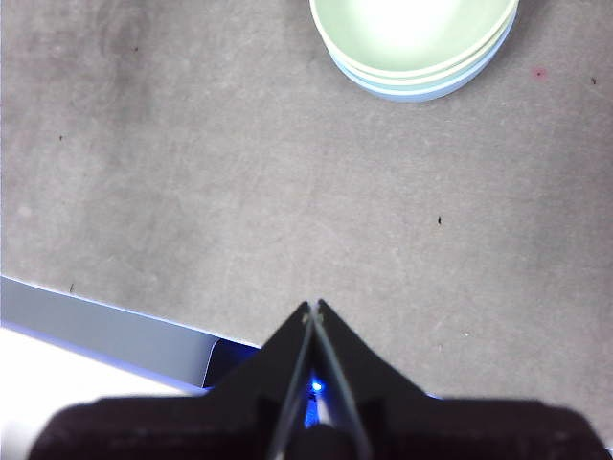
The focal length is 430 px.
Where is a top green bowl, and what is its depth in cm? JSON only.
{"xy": [395, 38], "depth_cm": 36.2}
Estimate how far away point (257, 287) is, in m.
0.37
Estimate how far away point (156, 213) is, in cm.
40.8
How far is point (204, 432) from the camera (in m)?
0.05
